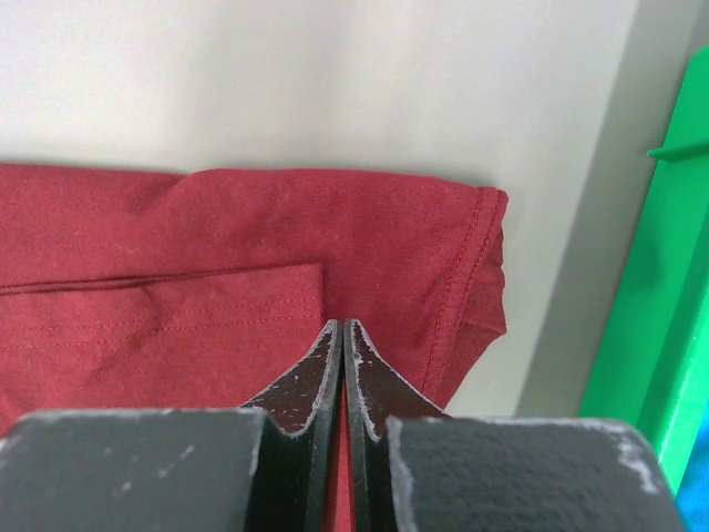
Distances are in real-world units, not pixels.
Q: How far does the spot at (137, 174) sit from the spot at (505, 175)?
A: About 14.3 centimetres
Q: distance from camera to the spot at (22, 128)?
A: About 16.2 centimetres
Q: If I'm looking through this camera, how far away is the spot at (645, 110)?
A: About 16.5 centimetres
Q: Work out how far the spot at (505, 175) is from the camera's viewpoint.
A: About 16.8 centimetres
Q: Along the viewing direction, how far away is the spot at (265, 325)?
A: About 16.4 centimetres
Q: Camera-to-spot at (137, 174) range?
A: About 16.3 centimetres
